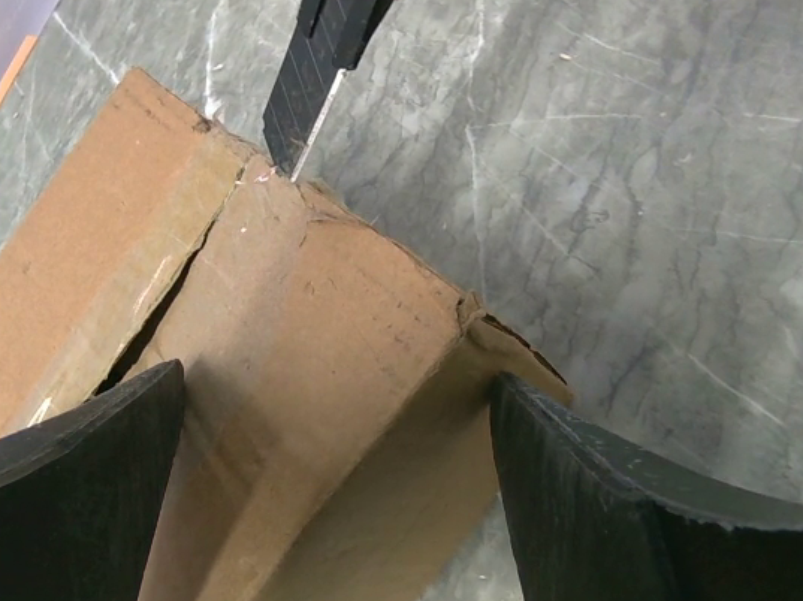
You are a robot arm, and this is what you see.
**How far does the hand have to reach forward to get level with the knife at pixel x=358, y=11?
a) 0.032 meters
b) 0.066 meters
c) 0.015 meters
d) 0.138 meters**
b

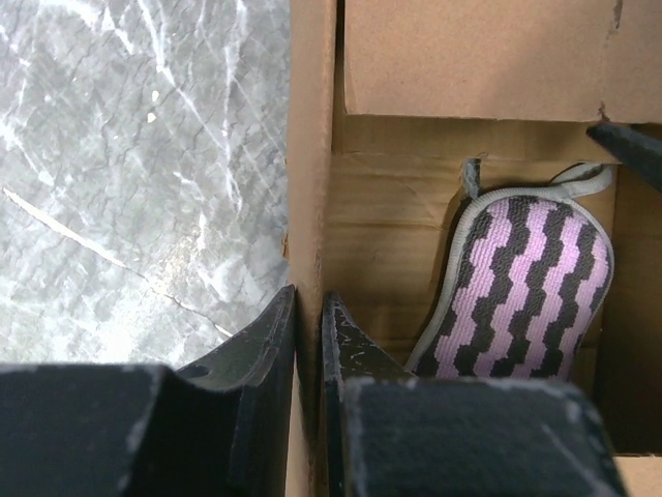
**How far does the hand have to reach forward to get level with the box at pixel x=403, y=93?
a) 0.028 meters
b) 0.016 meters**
a

